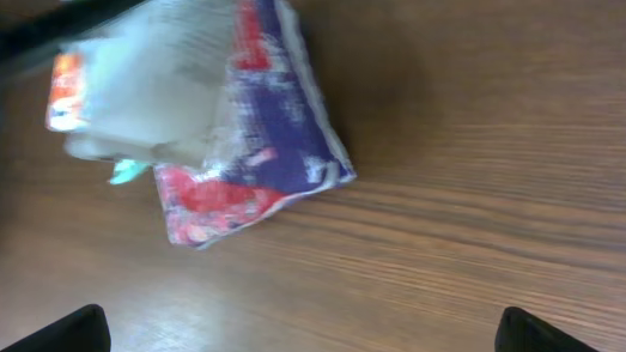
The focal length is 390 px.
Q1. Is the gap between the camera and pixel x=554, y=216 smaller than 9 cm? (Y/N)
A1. N

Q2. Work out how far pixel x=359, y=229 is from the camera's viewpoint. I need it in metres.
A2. The camera is 0.248 m from pixel x=359, y=229.

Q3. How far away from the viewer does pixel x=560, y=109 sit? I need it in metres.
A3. Depth: 0.202 m.

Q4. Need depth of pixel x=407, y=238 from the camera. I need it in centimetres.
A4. I'd say 23.3 cm.

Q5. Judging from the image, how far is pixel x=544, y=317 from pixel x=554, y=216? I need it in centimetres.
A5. It's about 5.1 cm.

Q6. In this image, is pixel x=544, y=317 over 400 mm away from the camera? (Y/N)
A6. N

